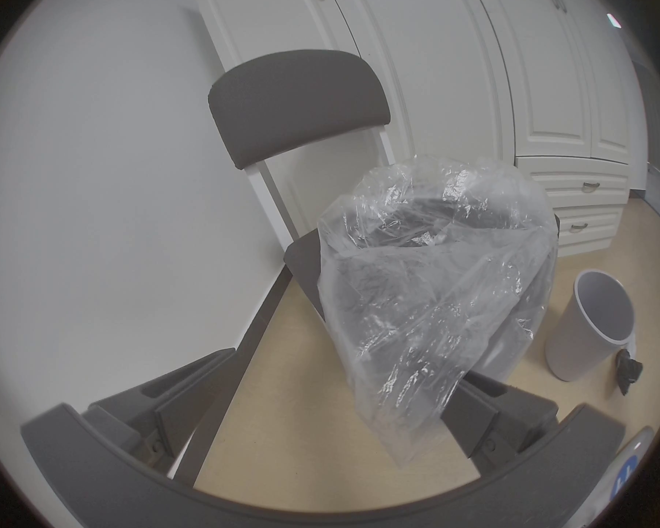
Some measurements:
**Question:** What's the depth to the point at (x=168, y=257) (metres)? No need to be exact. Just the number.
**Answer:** 0.45

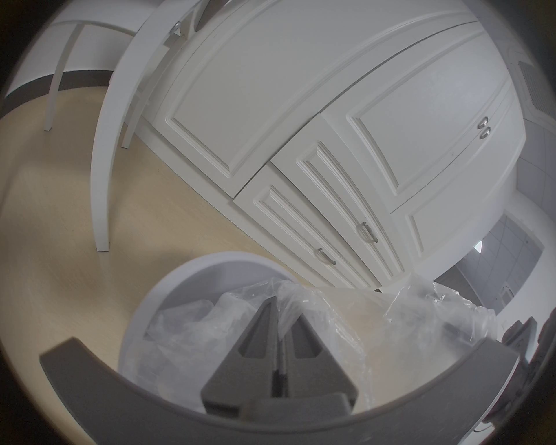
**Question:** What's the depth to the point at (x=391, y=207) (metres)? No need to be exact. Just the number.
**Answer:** 0.43

